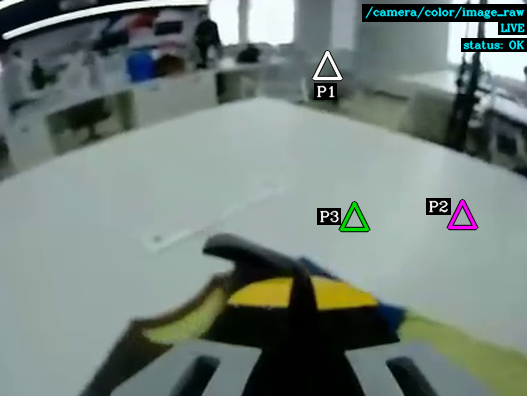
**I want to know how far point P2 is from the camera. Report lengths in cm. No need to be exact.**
Depth: 38 centimetres.

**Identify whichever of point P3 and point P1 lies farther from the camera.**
The farther one is point P1.

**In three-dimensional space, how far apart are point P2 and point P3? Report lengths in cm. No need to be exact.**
Around 21 centimetres.

